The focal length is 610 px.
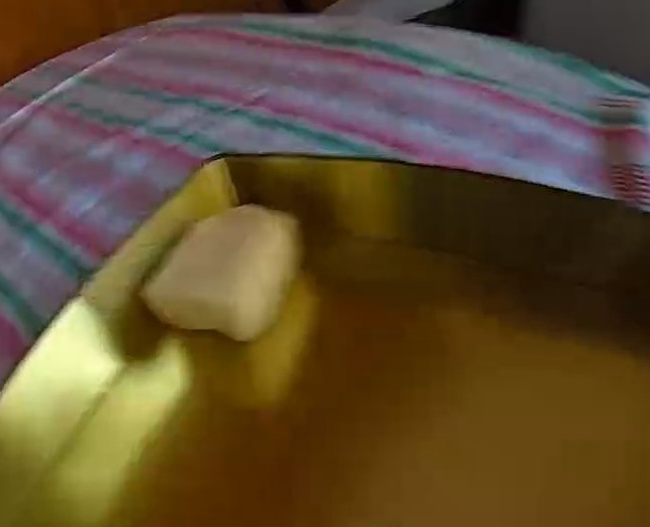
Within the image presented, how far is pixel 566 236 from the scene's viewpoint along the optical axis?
10.67 inches

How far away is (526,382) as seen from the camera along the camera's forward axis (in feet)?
0.817

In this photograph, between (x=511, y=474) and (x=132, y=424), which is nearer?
(x=511, y=474)

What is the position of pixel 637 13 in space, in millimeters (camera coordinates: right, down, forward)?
(446, -419, 802)

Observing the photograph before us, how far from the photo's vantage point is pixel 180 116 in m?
0.518

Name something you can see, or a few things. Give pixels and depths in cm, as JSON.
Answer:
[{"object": "pale yellow block", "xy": [228, 270], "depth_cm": 28.6}, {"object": "gold metal tray", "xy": [69, 413], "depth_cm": 26.2}]

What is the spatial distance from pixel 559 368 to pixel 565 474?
0.053m

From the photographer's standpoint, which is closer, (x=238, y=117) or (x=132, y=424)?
(x=132, y=424)

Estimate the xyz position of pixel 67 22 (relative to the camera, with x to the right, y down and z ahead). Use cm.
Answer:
(-41.9, -42.7, 90.4)

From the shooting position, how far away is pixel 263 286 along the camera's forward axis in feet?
0.931

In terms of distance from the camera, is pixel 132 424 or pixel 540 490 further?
pixel 132 424

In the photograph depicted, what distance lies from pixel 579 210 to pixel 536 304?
0.168ft

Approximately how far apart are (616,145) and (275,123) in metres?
0.244

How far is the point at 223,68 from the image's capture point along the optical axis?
22.95 inches

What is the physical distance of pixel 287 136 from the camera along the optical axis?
44.6 cm

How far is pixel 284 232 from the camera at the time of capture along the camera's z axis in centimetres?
30.3

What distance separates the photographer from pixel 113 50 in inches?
29.16

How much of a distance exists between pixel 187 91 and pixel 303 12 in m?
0.783
